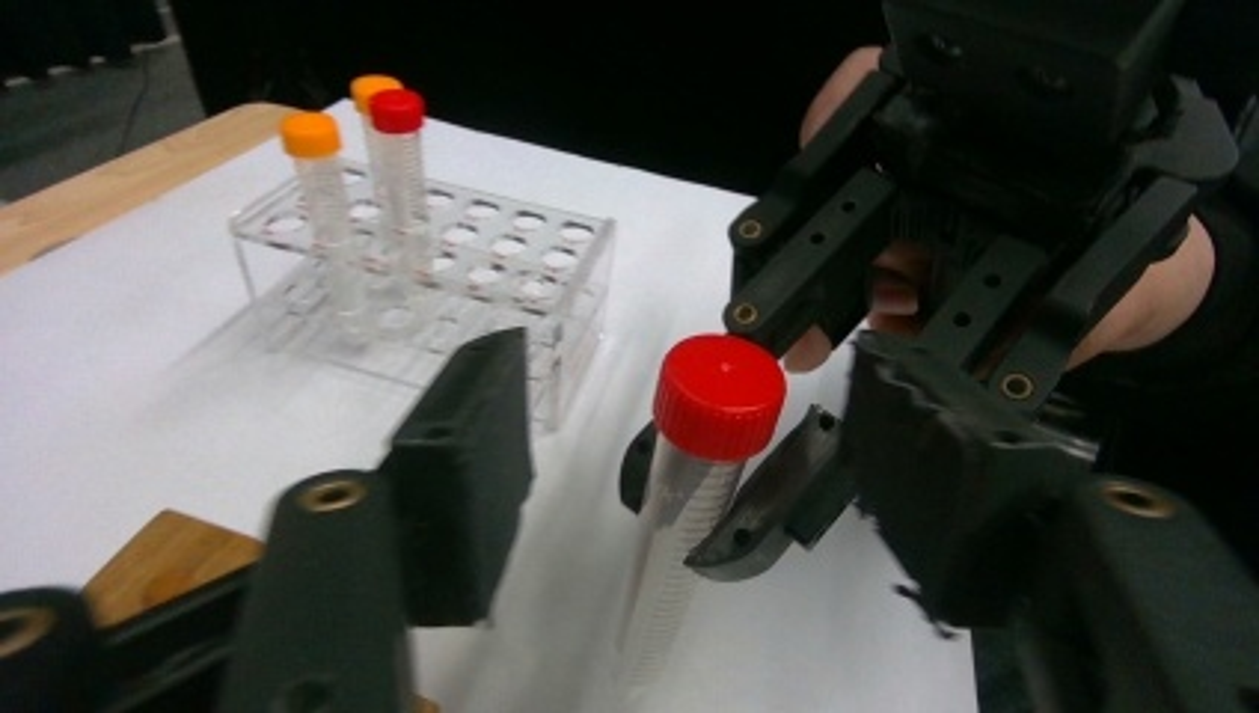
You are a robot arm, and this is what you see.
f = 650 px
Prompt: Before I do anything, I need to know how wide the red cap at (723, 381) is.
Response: 2.0 cm

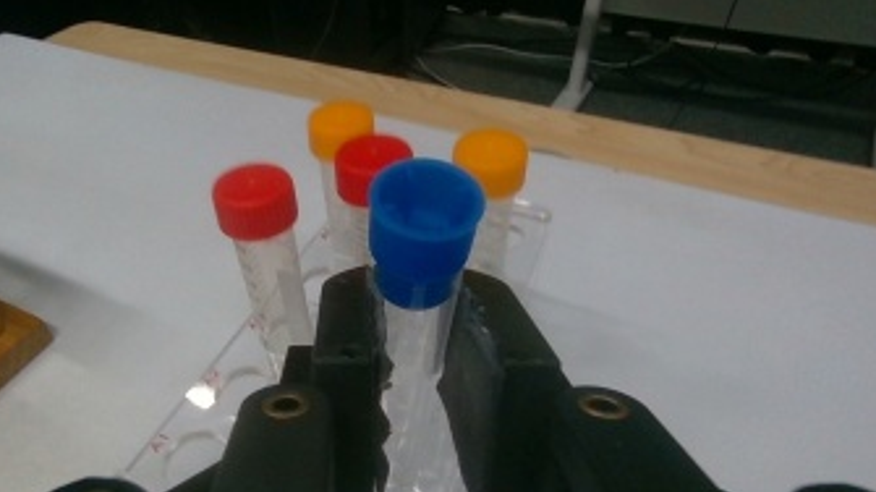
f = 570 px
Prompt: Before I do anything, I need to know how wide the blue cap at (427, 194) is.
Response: 1.2 cm

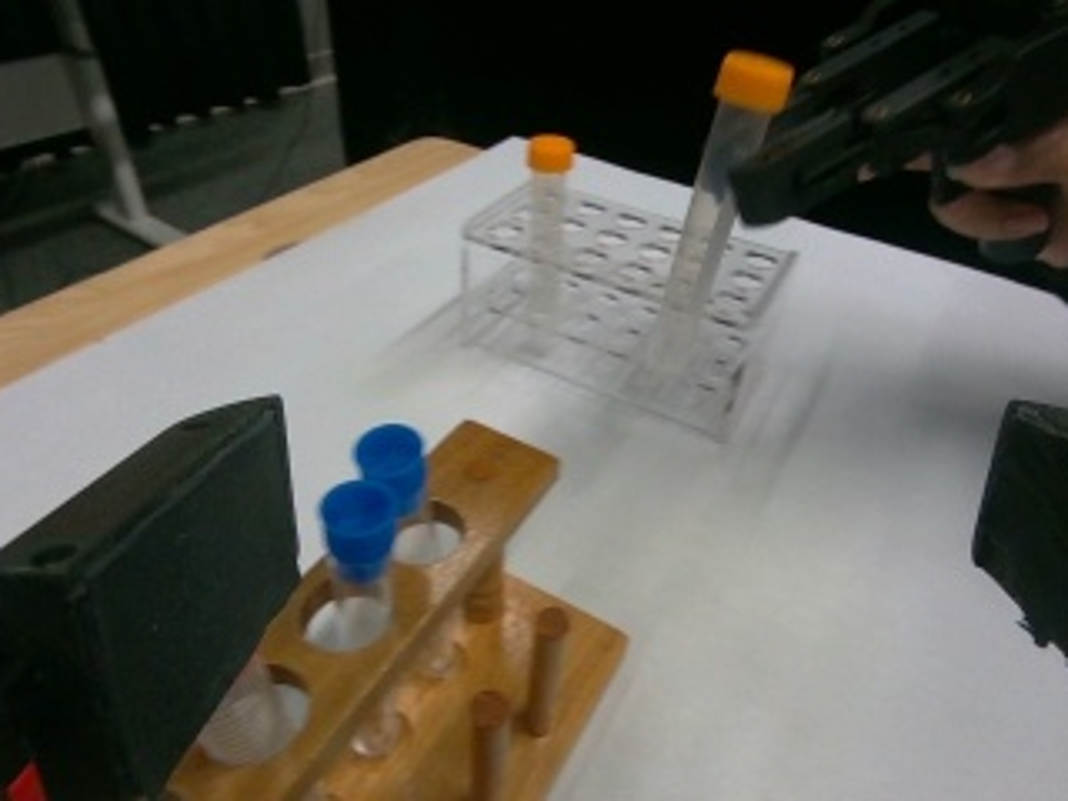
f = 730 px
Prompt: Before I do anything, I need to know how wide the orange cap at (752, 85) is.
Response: 2.0 cm

